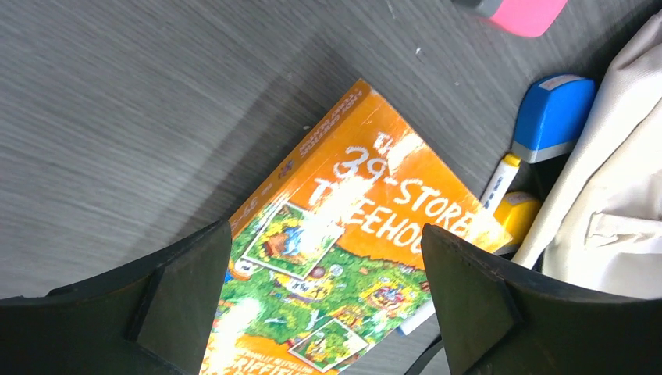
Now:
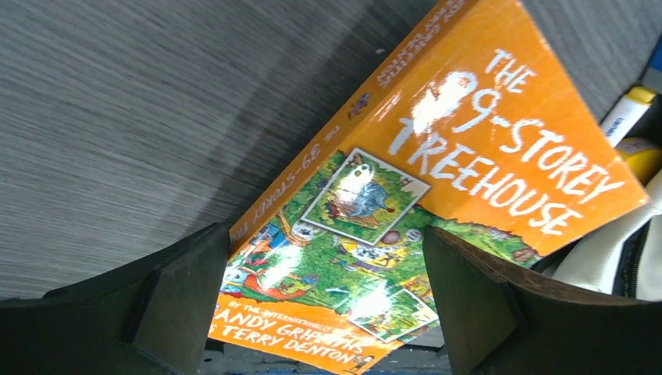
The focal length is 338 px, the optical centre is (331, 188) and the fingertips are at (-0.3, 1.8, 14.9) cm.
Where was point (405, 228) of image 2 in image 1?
[328, 264]
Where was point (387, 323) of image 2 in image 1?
[322, 352]
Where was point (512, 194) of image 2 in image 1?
[410, 236]
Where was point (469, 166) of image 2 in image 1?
[373, 213]
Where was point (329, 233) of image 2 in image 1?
[265, 269]
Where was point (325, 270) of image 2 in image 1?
[263, 302]
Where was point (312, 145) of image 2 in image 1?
[252, 198]
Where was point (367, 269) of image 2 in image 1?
[299, 300]
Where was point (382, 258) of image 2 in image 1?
[311, 290]
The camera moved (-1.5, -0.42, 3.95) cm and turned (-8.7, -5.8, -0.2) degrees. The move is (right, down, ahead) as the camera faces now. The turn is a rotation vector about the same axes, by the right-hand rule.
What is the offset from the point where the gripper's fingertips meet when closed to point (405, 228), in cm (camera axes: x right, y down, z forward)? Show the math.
In image 1: (328, 264)
Lens distortion: small
Corrected for the turn = (328, 264) rotated by (8.7, 5.8, 0.2) degrees = (362, 212)
Parallax in x = 362 - 405 = -43 px
Pixels from centre = 362 - 331 = 31 px
Depth = (focal length × move right - pixels from centre × move ahead) / parallax = (338 × (-1.5) - 31 × 3.95) / (-43) = (-507 - 122.45) / (-43) = -629.45 / (-43) = 14.6 cm
Right of the camera = (x - centre x) × depth / focal length = (405 - 331) × 14.6 / 338 = 3.2 cm
Down from the camera = (y - centre y) × depth / focal length = (228 - 188) × 14.6 / 338 = 1.7 cm
Offset = (right, down, depth) - fingertips = (3.2, 1.7, 14.6) - (-0.3, 1.8, 14.9) = (3.5, -0.1, -0.3) cm
Between the fingers? maybe
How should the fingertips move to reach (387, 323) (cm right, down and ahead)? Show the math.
In image 1: (322, 352)
Lens distortion: small
Corrected for the turn = (322, 352) rotated by (8.7, 5.8, 0.2) degrees = (355, 293)
Parallax in x = 355 - 387 = -32 px
Pixels from centre = 355 - 331 = 24 px
Depth = (focal length × move right - pixels from centre × move ahead) / parallax = (338 × (-1.5) - 24 × 3.95) / (-32) = (-507 - 94.8) / (-32) = -601.8 / (-32) = 18.8 cm
Right of the camera = (x - centre x) × depth / focal length = (387 - 331) × 18.8 / 338 = 3.1 cm
Down from the camera = (y - centre y) × depth / focal length = (323 - 188) × 18.8 / 338 = 7.5 cm
Offset = (right, down, depth) - fingertips = (3.1, 7.5, 18.8) - (-0.3, 1.8, 14.9) = (3.4, 5.7, 3.9) cm
Between the fingers? no
